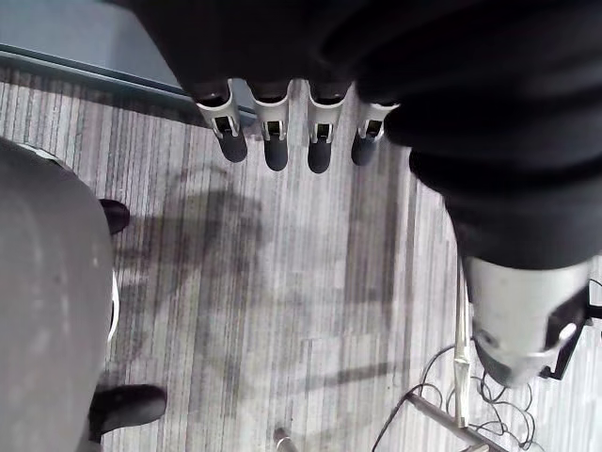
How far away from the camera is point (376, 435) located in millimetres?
766

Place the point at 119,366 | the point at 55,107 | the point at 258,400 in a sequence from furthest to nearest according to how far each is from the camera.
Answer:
the point at 258,400
the point at 119,366
the point at 55,107

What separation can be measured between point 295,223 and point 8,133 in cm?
50.8

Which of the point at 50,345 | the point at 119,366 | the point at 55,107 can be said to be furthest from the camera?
the point at 119,366

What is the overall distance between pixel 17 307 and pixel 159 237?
0.45 m

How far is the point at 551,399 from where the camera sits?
1059mm

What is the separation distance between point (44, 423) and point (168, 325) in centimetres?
45.3

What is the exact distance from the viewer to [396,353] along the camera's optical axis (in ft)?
2.58

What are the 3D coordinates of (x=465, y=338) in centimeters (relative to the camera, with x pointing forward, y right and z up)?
(67.2, 36.2, -24.3)

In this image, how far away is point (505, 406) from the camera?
0.96 m

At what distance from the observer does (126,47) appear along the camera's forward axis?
39.7 cm

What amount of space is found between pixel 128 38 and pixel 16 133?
243 millimetres

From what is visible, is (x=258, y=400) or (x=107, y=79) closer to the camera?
(x=107, y=79)

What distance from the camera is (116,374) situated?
523 millimetres

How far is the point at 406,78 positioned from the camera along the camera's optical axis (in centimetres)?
6.1

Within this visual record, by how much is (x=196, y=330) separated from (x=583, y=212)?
0.62 metres

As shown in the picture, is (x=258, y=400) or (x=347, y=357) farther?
(x=347, y=357)

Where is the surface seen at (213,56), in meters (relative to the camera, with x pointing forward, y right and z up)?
(0.075, -0.025, 0.046)

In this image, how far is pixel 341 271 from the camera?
0.71 metres

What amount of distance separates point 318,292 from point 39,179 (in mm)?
587

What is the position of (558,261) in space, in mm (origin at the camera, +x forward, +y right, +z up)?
(74, 64, -7)

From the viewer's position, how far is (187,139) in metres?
0.55
